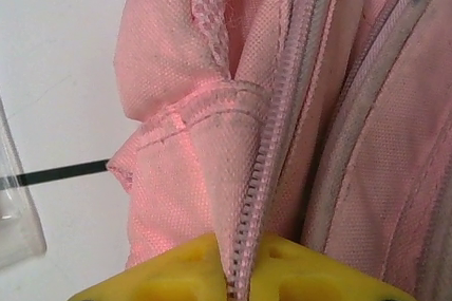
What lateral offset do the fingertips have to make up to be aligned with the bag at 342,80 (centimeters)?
right 2.9
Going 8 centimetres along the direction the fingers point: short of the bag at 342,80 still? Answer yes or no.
No
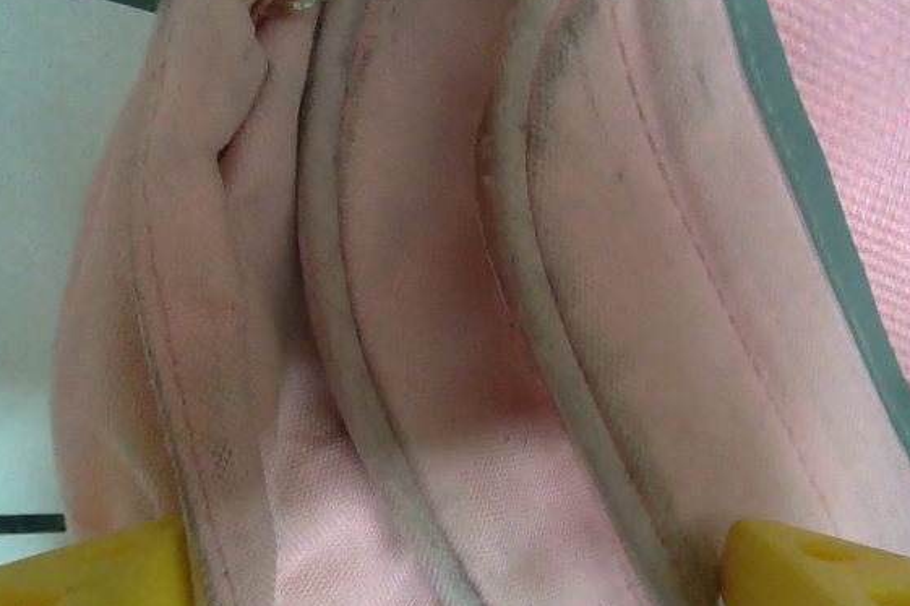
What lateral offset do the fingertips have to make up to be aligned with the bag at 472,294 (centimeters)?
right 0.2
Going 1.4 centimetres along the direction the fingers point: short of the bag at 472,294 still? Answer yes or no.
Yes
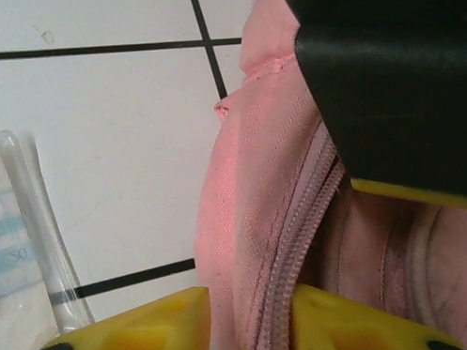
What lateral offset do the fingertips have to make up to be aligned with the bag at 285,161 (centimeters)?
right 1.0
